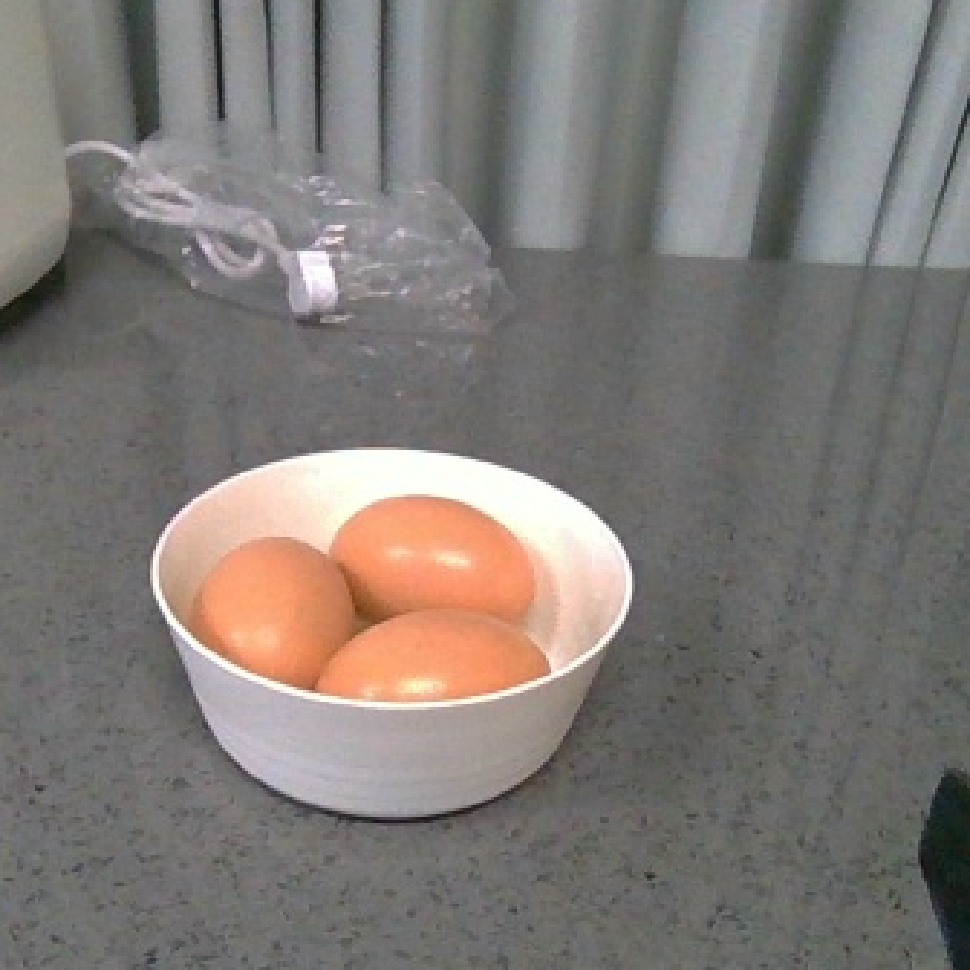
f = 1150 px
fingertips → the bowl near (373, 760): 15.3 cm
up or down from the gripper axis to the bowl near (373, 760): down
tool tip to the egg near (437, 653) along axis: 13.5 cm
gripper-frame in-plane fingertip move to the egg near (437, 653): 1.2 cm right; 8.0 cm down
